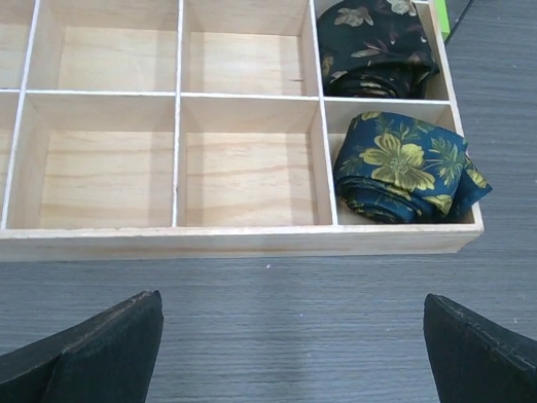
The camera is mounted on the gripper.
the fabric seen at 409,180 lateral offset from jaws: 3.1 inches right
the pale wooden compartment tray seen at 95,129 side relative to gripper (left/right): left
forward distance from the fingertips along the gripper's axis to the pale wooden compartment tray: 8.8 inches
fingertip plane to the fabric seen at 409,180: 5.9 inches
